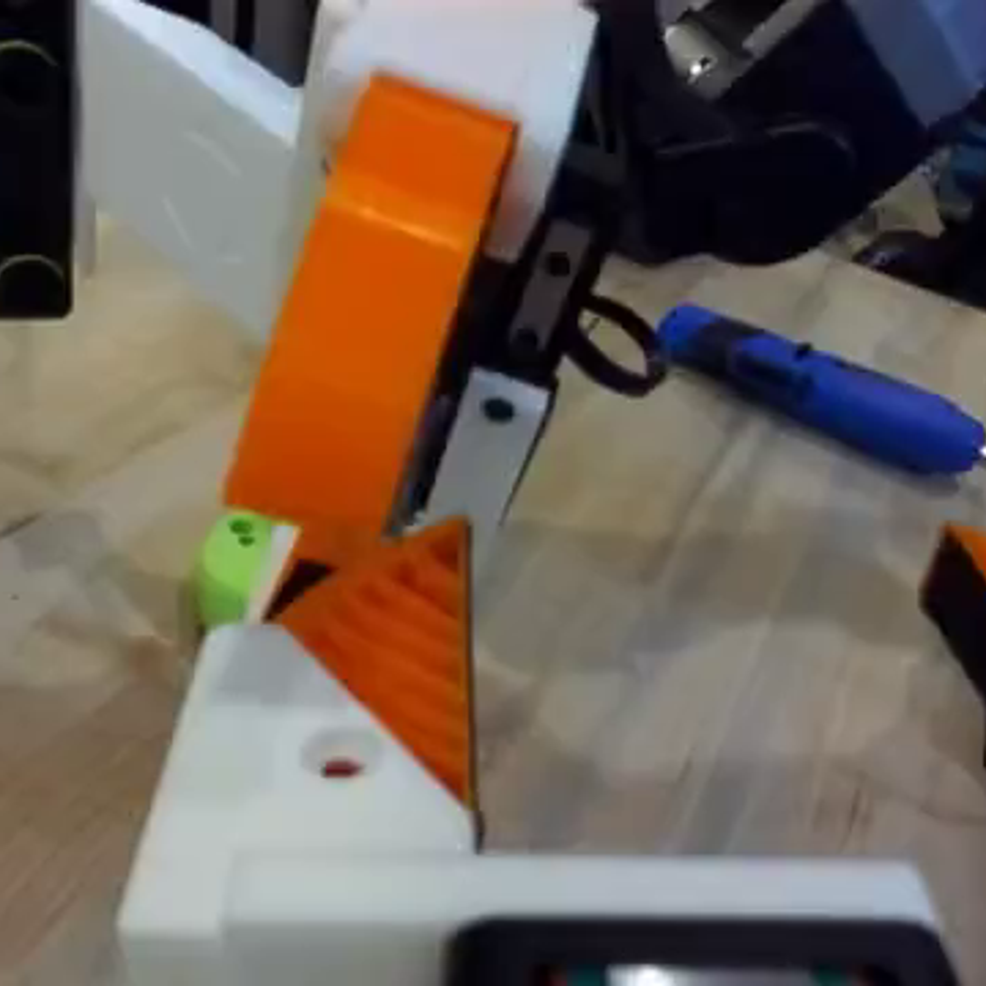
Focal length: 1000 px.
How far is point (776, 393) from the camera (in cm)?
62.0
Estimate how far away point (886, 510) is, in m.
0.560
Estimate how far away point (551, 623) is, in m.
0.425
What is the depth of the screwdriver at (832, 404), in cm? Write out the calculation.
Real size ≈ 4.5 cm
Edges: (821, 433), (850, 362)
Size in the image = √((850 − 821)² + (433 − 362)²) = 77 px
Distance from the camera = focal length × real size / size in the image = 1000 × 4.5 / 77 = 58.4 cm
